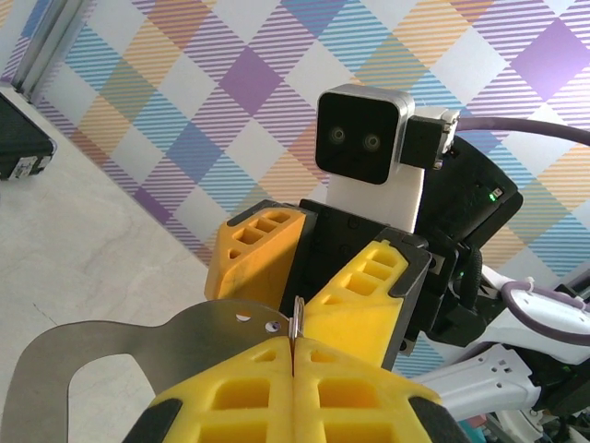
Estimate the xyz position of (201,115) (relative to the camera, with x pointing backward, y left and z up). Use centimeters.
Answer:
(-69.1, 16.9, 20.4)

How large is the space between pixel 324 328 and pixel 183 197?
0.671 meters

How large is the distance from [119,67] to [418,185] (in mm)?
702

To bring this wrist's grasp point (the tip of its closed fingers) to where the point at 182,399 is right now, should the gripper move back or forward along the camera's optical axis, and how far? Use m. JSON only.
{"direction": "back", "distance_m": 0.028}

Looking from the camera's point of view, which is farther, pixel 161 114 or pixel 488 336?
pixel 161 114

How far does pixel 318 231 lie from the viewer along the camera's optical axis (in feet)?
0.631

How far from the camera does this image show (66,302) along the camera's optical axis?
42.4 cm

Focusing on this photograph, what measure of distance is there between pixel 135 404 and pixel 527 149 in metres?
0.699

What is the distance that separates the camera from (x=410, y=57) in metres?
0.605

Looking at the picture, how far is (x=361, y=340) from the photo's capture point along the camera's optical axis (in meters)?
0.118

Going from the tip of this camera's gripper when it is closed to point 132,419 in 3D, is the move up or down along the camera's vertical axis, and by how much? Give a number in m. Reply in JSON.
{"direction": "down", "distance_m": 0.173}

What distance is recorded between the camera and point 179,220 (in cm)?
75.3

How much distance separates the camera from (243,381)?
2.84 inches

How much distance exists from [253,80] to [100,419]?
55.8cm

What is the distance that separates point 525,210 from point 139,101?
74.9 cm

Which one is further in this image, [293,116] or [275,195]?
[275,195]

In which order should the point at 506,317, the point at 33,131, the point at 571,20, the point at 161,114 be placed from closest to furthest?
the point at 506,317, the point at 33,131, the point at 571,20, the point at 161,114

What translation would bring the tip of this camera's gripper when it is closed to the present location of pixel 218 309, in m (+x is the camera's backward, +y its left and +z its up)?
(-0.029, 0.025, 0.006)

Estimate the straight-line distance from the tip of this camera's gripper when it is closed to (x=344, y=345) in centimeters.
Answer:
3.0

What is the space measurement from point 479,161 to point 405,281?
0.436 feet

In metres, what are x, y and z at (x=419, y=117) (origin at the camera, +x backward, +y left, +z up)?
(-0.165, -0.059, 0.048)

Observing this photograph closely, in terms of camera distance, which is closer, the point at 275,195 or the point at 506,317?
the point at 506,317

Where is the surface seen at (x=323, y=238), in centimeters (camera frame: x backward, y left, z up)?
(-19.2, -1.8, -0.8)

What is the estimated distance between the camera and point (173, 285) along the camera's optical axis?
57.7cm

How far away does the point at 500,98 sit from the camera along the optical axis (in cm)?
60.0

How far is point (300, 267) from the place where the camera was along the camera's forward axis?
0.190 meters

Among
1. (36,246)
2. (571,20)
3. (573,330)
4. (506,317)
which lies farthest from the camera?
(571,20)
